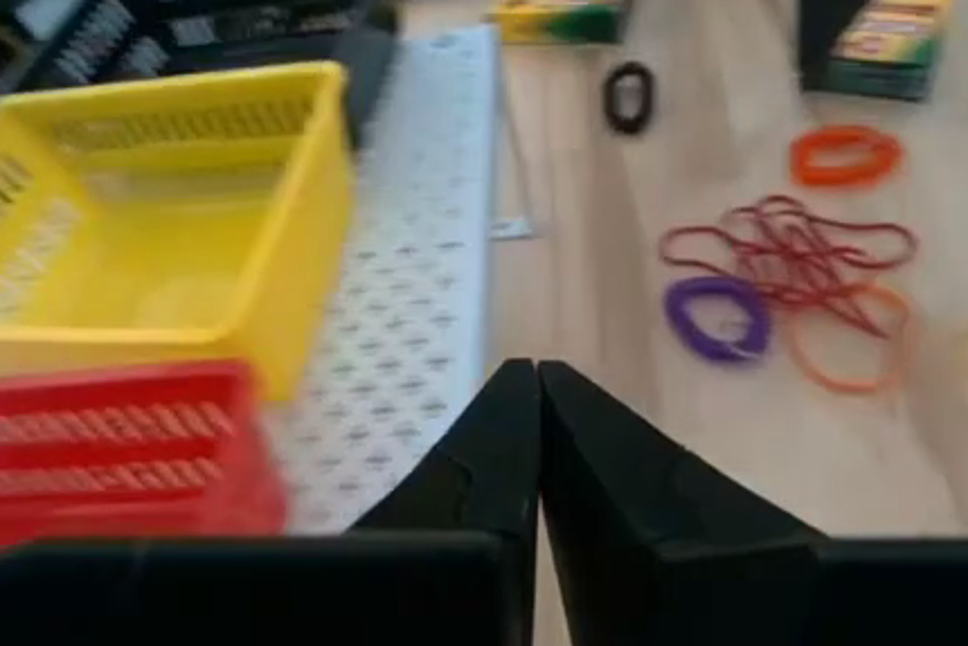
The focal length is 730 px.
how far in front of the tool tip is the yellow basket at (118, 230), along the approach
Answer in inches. 8.0in
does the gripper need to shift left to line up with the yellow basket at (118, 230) yes
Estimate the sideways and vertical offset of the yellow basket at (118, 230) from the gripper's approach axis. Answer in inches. 6.4in left; 1.4in down
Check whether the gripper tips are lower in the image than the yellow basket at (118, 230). yes
